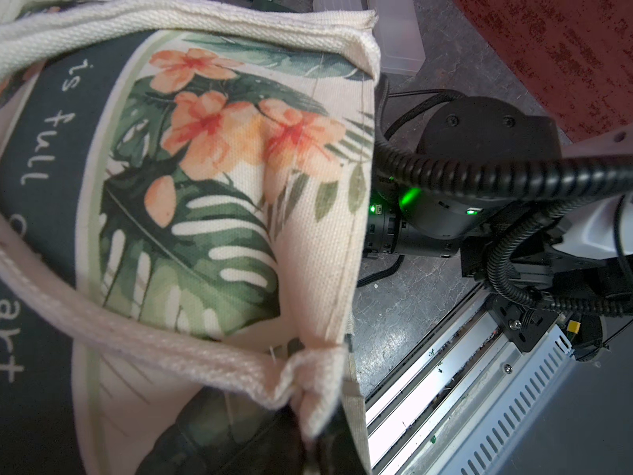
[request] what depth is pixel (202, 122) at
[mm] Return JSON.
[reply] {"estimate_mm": 103}
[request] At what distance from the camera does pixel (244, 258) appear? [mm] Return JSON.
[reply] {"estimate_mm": 94}
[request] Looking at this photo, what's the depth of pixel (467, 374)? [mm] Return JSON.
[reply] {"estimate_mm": 315}
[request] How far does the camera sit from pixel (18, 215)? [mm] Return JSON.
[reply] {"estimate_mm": 97}
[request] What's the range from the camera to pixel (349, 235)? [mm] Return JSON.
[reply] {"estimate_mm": 91}
